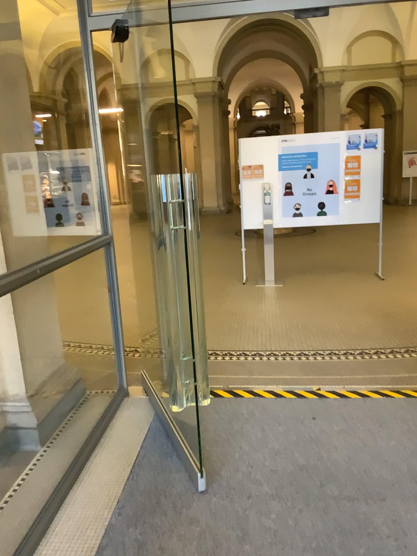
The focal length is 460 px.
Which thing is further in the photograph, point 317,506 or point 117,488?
point 117,488

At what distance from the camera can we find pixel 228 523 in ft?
6.68

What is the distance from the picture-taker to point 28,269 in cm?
206

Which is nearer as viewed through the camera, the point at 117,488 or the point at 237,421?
the point at 117,488

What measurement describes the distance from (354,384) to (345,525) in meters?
1.37

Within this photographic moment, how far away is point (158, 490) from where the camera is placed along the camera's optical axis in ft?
7.42

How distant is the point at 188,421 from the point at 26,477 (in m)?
0.91

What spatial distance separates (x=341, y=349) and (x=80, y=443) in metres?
2.21

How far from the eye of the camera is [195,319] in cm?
219

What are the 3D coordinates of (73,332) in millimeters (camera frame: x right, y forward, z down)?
(-1311, 4523, 592)

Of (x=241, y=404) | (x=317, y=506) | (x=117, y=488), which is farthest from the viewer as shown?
(x=241, y=404)

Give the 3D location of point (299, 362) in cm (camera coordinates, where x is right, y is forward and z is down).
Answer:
(73, 366, 72)

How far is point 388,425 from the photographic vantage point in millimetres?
2725

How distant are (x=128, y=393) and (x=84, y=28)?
94.3 inches

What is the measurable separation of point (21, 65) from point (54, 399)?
6.67 feet

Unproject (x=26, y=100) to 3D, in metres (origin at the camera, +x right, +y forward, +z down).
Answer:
(-1.08, 2.75, -1.02)

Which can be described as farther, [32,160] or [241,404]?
[241,404]

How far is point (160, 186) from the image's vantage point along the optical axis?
2.13 meters

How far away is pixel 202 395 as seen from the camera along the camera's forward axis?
8.19 ft

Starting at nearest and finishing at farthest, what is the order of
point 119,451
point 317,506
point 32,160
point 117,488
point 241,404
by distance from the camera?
point 317,506
point 117,488
point 119,451
point 32,160
point 241,404

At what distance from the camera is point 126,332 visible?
3395 mm

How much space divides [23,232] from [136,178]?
0.85m

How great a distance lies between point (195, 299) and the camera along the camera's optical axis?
2.17 metres
